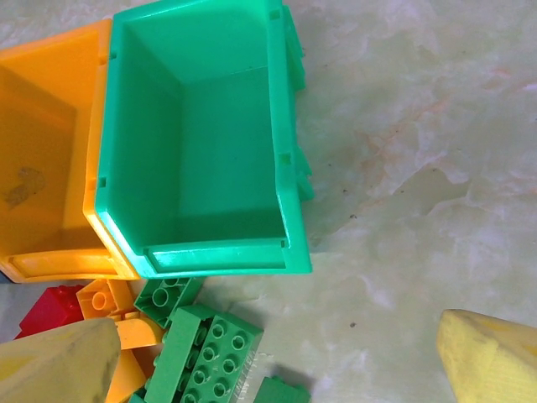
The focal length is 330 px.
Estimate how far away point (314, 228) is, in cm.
23.4
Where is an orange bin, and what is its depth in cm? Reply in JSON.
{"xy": [53, 77], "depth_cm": 27.7}
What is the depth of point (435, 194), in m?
0.215
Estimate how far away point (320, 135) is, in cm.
24.7
